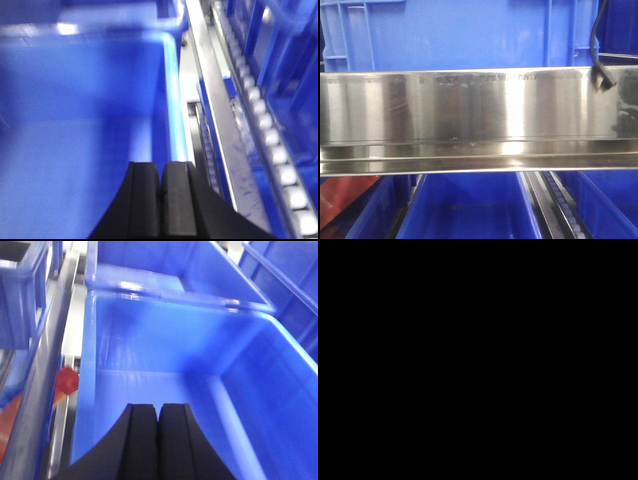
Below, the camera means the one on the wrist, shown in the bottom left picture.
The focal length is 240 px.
From the camera, how far is point column 79, row 452? Answer in a sentence.
The estimated depth of point column 79, row 452 from the camera is 19.7 centimetres.
distance from camera to point column 115, row 334? Answer in a sentence.
From the viewpoint of this photo, point column 115, row 334 is 43.3 centimetres away.
I'd like to know which is nearer the camera: point column 98, row 453 or the darker tapered bin near column 149, row 350. Answer in a sentence.
Between point column 98, row 453 and the darker tapered bin near column 149, row 350, the one closer to the camera is point column 98, row 453.
Not the pixel distance, the real one: how far is point column 230, row 457 from the darker tapered bin near column 149, row 350? Answer in a sentence.
The darker tapered bin near column 149, row 350 lies at a distance from point column 230, row 457 of about 23.2 centimetres.
Quick check: how far is point column 79, row 452 from point column 115, row 334? Answer in a sentence.
Point column 79, row 452 and point column 115, row 334 are 25.9 centimetres apart.
How far is point column 230, row 457 from where the picture was taken? Answer in a sentence.
The estimated depth of point column 230, row 457 from the camera is 42.3 centimetres.
I want to know how far point column 199, row 312 is from the camera. Answer in a sentence.
The z-distance from the camera to point column 199, row 312 is 43.3 centimetres.
Quick one: depth of point column 288, row 353? Answer in a sentence.
The distance from the camera to point column 288, row 353 is 42.1 centimetres.
